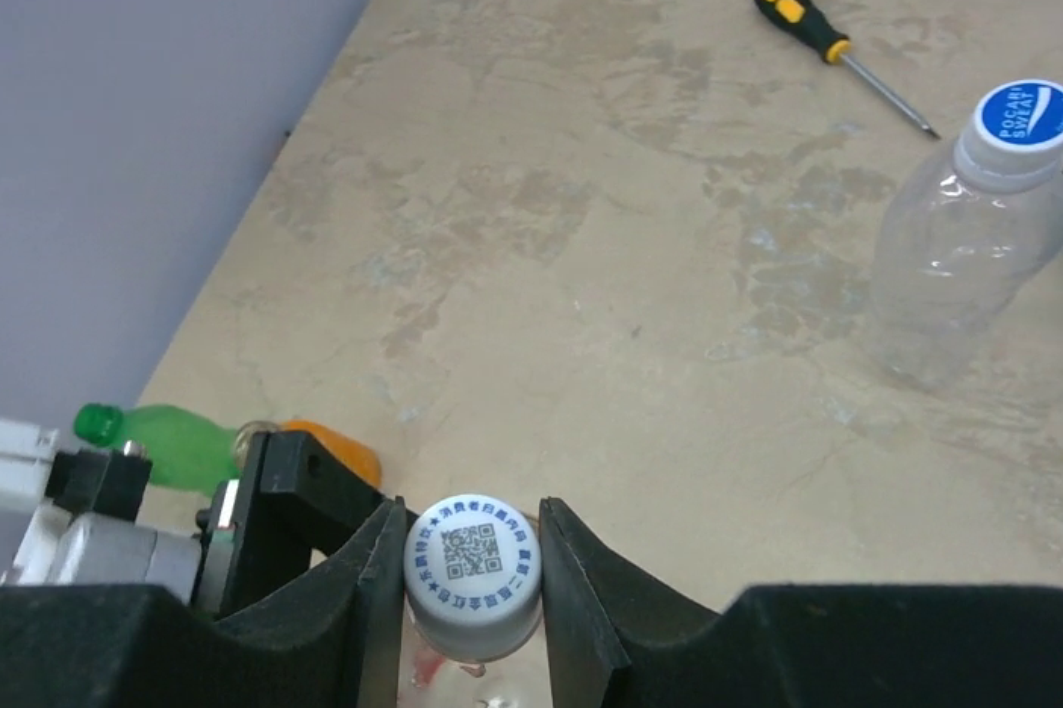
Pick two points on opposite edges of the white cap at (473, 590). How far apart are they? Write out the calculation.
Actual span ≈ 3.1 cm
Edges: (473, 495), (473, 661)
Span in pixels = 661 - 495 = 166 px
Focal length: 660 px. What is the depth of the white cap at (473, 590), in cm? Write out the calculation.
Distance = focal length × actual span / span in pixels = 660 × 3.1 / 166 = 12.3 cm
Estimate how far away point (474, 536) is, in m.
0.129
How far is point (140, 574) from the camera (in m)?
0.123
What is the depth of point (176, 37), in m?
0.643
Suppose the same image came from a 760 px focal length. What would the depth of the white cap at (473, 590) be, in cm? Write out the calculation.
Distance = focal length × actual span / span in pixels = 760 × 3.1 / 166 = 14.2 cm
